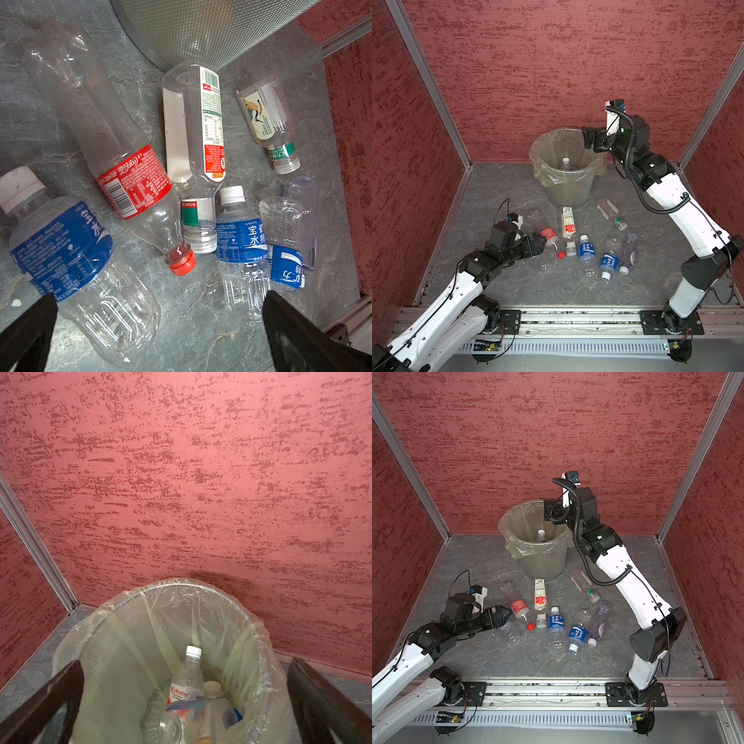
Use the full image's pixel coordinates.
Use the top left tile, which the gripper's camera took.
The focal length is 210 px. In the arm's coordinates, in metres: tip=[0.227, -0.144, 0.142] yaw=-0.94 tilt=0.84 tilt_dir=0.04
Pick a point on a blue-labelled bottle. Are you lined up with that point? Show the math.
Blue-labelled bottle: pixel (64, 245)
Going straight down, the gripper lands at: (104, 277)
Offset right in the image ≈ -0.031 m
Offset up in the image ≈ 0.022 m
Image right, in the arm's axes = (cos(yaw), sin(yaw)) = (cos(-0.94), sin(-0.94)) = (0.590, -0.808)
Image up, in the arm's axes = (-sin(yaw), cos(yaw)) = (0.808, 0.590)
Move = offset right · image right + offset up · image up = -0.031 · (0.590, -0.808) + 0.022 · (0.808, 0.590) = (-0.001, 0.038) m
Goal = tip + move = (0.227, -0.144) + (-0.001, 0.038) = (0.226, -0.106) m
Length of the move = √((-0.001)² + 0.038²) = 0.038 m
Lined up (within 0.02 m)? 0.038 ≥ 0.02, so no
